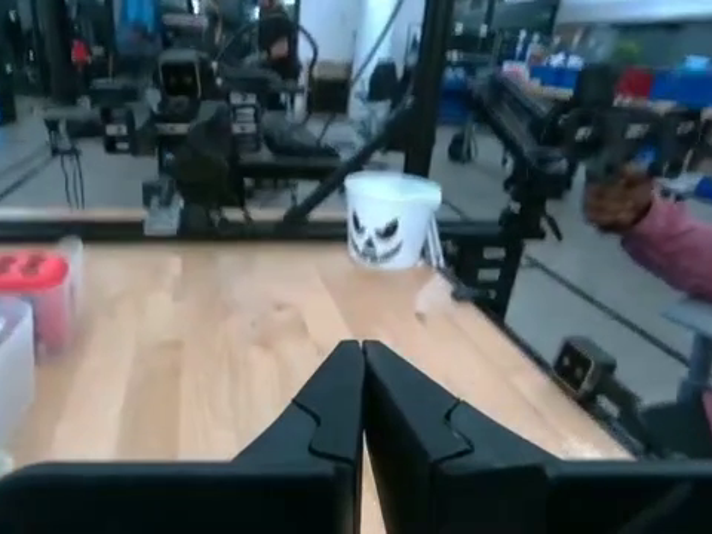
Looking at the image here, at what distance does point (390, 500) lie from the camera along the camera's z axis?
8.2 centimetres

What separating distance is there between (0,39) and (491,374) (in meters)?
5.384

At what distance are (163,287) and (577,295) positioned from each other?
2797mm

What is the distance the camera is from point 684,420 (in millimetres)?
742

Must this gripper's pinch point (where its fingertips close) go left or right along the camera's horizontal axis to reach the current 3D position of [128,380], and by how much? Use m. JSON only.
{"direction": "left", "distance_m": 0.211}

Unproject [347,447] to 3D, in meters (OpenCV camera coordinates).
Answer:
(-0.001, 0.023, 0.061)

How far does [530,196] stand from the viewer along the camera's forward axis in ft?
2.979

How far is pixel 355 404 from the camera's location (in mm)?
74

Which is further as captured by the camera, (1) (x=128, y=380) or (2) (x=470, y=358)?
(2) (x=470, y=358)

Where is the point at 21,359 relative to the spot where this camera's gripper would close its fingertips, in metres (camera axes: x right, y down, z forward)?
(-0.266, 0.054, 0.247)

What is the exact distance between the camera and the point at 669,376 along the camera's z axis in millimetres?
2245

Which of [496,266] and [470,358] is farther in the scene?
[496,266]

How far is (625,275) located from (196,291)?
330.4 centimetres

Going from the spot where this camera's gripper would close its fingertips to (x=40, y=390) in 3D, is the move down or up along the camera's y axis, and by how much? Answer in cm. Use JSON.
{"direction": "down", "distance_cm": 8.9}

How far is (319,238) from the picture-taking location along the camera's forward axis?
2.665 feet

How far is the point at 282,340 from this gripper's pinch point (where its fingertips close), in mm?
422

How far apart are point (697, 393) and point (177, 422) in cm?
100.9

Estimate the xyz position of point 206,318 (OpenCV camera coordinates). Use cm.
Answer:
(-17.3, 5.9, 54.3)

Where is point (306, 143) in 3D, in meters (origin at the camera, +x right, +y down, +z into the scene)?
(-0.114, -0.278, 1.079)

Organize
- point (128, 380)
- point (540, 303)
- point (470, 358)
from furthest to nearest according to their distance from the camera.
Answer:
1. point (540, 303)
2. point (470, 358)
3. point (128, 380)

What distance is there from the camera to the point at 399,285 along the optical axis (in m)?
0.686

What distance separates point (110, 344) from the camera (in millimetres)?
474

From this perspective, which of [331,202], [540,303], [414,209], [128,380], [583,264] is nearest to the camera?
[128,380]

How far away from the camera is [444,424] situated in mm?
67

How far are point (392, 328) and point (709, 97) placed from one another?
13.728 feet

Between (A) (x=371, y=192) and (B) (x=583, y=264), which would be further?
(B) (x=583, y=264)

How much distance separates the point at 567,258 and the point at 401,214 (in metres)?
3.086
